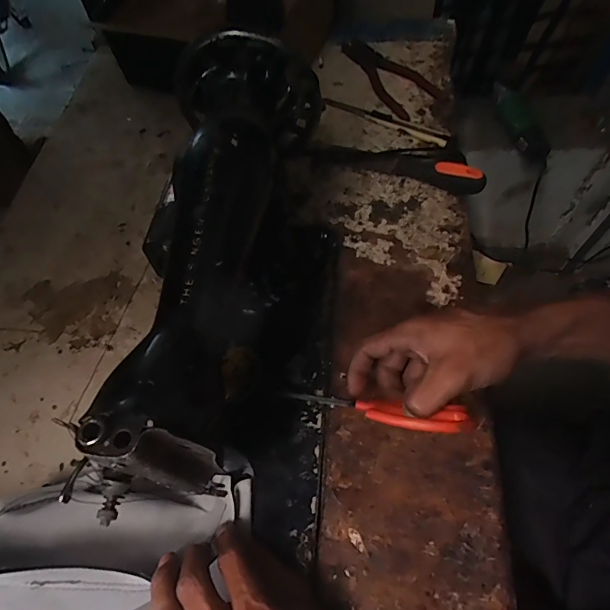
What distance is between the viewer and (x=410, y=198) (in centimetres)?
51.4

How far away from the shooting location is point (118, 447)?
0.203m

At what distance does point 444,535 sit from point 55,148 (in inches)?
26.53

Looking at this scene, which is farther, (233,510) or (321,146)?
(321,146)

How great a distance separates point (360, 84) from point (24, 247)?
49.9 cm

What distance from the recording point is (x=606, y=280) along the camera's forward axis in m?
1.324

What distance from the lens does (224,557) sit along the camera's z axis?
28.8cm

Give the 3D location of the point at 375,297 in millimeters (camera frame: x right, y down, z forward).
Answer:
(76, -8, 451)

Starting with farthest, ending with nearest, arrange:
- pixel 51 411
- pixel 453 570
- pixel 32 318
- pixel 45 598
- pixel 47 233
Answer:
1. pixel 47 233
2. pixel 32 318
3. pixel 51 411
4. pixel 453 570
5. pixel 45 598

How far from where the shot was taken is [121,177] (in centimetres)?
55.5

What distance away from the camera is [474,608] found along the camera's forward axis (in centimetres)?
31.3

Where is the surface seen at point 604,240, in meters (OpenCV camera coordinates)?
(0.870, -0.188, 1.219)

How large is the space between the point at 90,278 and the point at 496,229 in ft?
3.851

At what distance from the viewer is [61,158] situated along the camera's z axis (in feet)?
1.909

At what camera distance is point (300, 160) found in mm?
524

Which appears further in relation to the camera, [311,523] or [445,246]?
[445,246]

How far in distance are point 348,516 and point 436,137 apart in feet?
1.520

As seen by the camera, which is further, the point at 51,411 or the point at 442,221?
the point at 442,221

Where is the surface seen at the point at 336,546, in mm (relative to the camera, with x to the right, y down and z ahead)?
(26, 196, 341)

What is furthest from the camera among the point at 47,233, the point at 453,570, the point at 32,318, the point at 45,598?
the point at 47,233

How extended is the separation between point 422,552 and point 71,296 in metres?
0.435

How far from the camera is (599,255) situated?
1.244 metres

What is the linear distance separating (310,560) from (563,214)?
129.7cm
